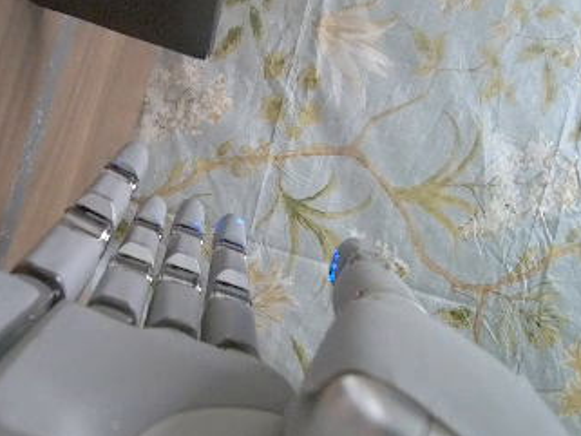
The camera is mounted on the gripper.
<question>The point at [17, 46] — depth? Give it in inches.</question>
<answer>Approx. 7.1 in</answer>
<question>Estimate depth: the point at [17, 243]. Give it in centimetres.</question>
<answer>Approx. 22.9 cm</answer>
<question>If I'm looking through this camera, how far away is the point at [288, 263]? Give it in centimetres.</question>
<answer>Approx. 50.8 cm</answer>
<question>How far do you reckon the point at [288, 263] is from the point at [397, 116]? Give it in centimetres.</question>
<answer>Approx. 20.8 cm</answer>
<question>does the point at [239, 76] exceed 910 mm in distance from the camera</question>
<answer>Nope</answer>
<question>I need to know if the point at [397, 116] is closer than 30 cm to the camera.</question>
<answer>Nope</answer>
